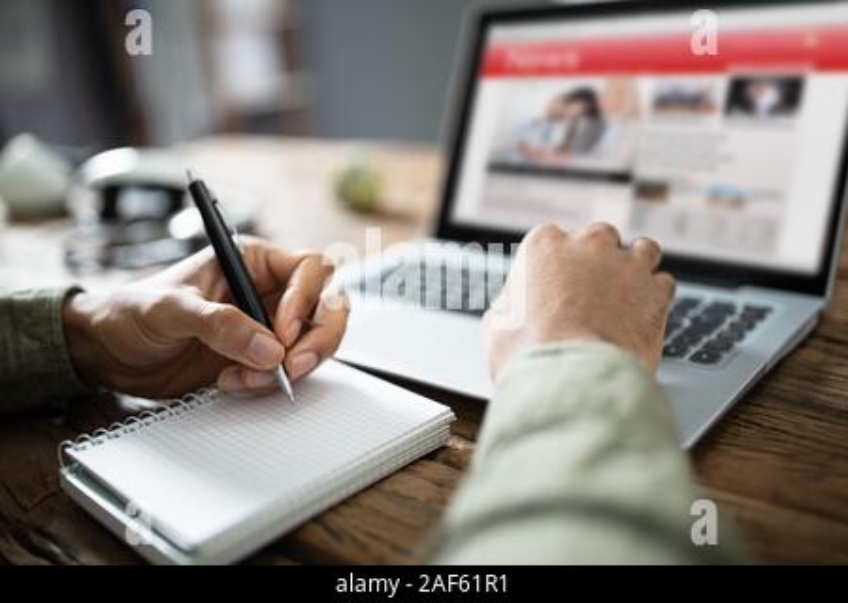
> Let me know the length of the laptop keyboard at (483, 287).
about 23.2 cm
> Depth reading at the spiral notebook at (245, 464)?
about 51.4 cm
